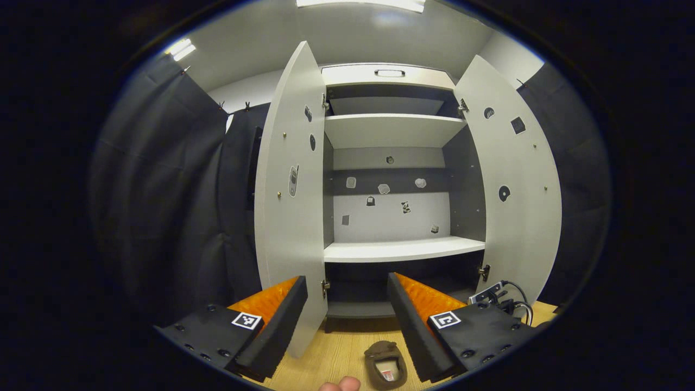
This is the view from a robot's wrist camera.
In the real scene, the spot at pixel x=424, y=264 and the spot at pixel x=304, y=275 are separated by 551 millimeters, point to point.
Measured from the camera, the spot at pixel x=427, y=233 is 660 millimeters away.
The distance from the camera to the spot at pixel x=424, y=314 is 76 millimeters.
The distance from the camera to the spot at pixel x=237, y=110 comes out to 1043 millimeters.
